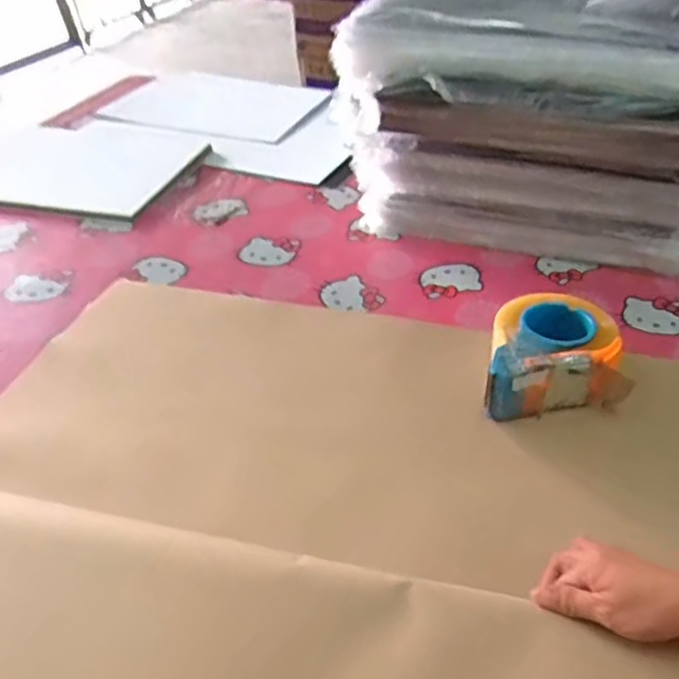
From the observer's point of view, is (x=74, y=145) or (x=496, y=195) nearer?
(x=496, y=195)

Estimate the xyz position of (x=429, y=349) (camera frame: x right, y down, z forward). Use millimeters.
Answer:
(96, 12, 678)

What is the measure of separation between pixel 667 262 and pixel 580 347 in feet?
0.875

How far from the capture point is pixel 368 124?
879mm

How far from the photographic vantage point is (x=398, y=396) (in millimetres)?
665

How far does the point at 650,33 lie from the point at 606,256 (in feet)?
0.836

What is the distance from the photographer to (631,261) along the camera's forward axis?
814mm

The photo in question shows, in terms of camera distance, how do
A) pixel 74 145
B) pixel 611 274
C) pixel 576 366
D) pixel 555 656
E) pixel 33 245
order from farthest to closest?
pixel 74 145
pixel 33 245
pixel 611 274
pixel 576 366
pixel 555 656

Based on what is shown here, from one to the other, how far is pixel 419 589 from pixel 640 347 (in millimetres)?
423

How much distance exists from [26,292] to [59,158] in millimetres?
431

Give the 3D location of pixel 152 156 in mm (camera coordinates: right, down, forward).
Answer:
(-305, -299, 1191)

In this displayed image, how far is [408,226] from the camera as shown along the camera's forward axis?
92.4 centimetres

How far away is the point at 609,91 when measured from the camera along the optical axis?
73.2 centimetres

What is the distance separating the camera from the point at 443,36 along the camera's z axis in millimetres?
819

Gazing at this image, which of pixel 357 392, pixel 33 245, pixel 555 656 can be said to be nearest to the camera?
pixel 555 656

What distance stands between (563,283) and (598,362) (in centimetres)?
22.9

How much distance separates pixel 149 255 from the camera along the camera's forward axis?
0.947 m

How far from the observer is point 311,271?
0.878 m

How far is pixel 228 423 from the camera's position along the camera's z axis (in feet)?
2.319

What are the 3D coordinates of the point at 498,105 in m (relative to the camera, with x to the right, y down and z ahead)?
(0.185, -0.266, 0.766)

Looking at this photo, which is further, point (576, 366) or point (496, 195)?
point (496, 195)

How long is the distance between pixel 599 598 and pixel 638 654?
44 mm

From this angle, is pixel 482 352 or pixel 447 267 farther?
pixel 447 267
